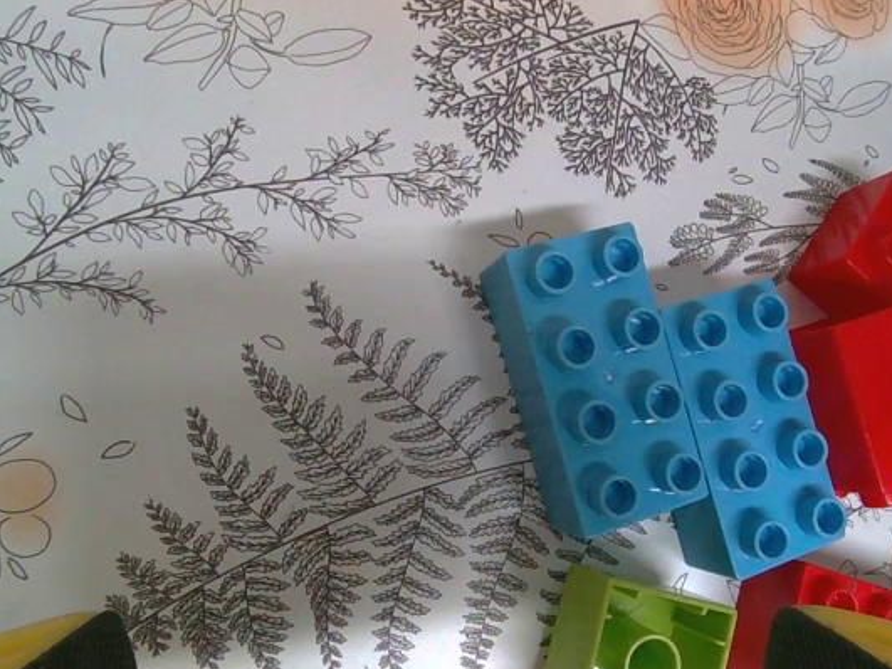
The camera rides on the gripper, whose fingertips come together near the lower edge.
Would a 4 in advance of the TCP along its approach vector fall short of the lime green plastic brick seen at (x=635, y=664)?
no
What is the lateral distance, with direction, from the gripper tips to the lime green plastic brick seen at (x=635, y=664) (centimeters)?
Close to 4.3 cm right.
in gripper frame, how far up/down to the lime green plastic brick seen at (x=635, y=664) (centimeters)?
The gripper should go 4.4 cm down.
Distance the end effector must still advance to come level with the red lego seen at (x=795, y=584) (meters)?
Estimated 0.048 m.
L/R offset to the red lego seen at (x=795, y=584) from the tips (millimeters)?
Best guess: 82 mm right.
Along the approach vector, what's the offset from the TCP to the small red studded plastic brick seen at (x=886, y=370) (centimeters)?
6.2 cm from the fingertips.
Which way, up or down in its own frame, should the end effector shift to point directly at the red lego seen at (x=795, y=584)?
Shift down.
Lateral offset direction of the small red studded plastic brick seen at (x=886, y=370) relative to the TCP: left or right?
right
